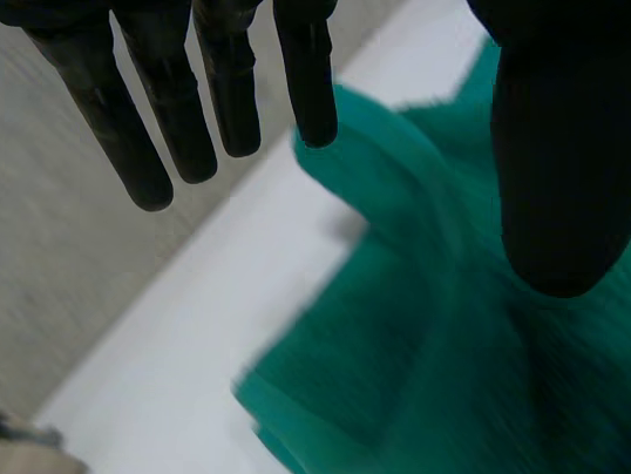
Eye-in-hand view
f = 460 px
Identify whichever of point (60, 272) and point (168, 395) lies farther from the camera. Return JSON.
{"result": "point (60, 272)"}

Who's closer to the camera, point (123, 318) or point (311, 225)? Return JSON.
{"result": "point (311, 225)"}

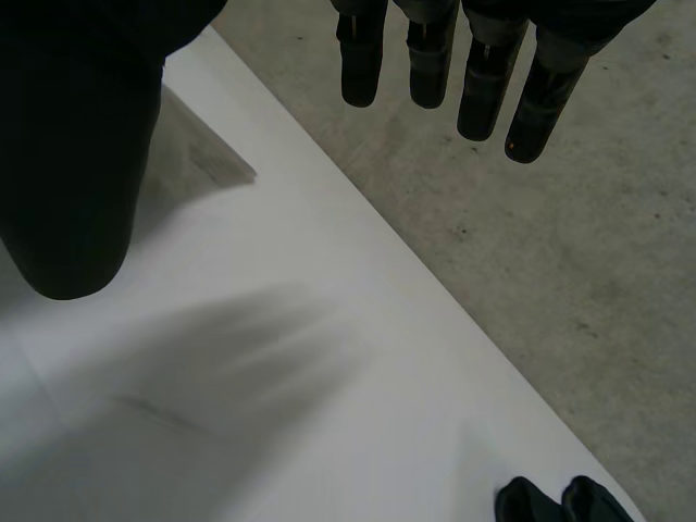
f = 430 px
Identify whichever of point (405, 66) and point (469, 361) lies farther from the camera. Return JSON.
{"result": "point (405, 66)"}

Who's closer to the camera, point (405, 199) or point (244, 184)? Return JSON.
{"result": "point (244, 184)"}

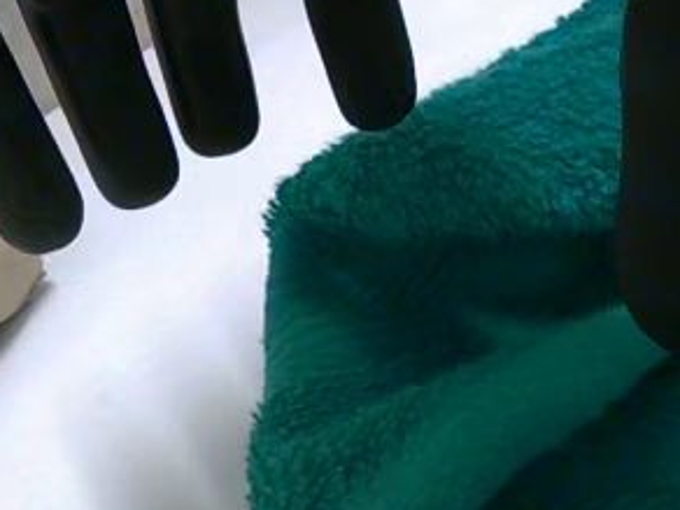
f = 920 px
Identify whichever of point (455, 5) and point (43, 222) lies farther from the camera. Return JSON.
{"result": "point (455, 5)"}

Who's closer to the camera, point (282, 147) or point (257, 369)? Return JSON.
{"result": "point (257, 369)"}

